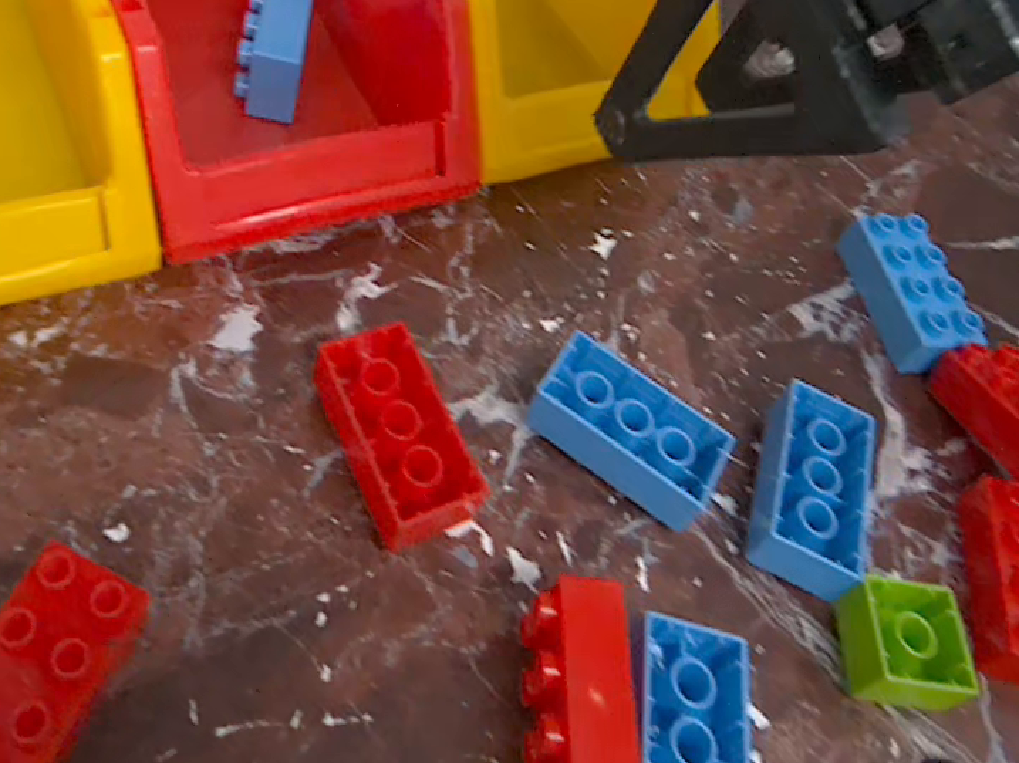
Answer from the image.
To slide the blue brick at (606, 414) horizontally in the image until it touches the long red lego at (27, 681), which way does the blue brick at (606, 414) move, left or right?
left
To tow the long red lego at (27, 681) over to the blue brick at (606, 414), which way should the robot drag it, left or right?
right
